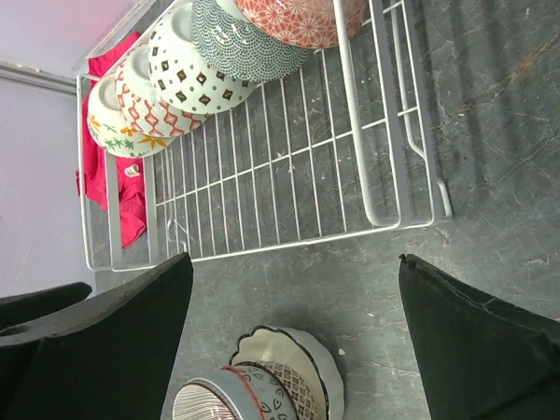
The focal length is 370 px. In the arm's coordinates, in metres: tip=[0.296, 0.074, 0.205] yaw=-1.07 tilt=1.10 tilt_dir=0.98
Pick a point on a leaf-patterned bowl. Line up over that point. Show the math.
Leaf-patterned bowl: pixel (110, 131)
Spot straight below the gripper: (454, 251)
Offset right in the picture ≈ -0.353 m
Offset up in the picture ≈ 0.136 m
Picture right, in the arm's axes = (cos(yaw), sin(yaw)) = (cos(-1.07), sin(-1.07)) = (0.480, -0.877)
Picture up, in the arm's axes = (-sin(yaw), cos(yaw)) = (0.877, 0.480)
Move = offset right * picture right + offset up * picture up = -0.353 * (0.480, -0.877) + 0.136 * (0.877, 0.480) = (-0.050, 0.375) m
Goal = tip + move = (0.296, 0.074) + (-0.050, 0.375) = (0.246, 0.449) m
Length of the move = sqrt((-0.050)^2 + 0.375^2) = 0.378 m
Lined up before moving (within 0.02 m)? 0.378 >= 0.02, so no
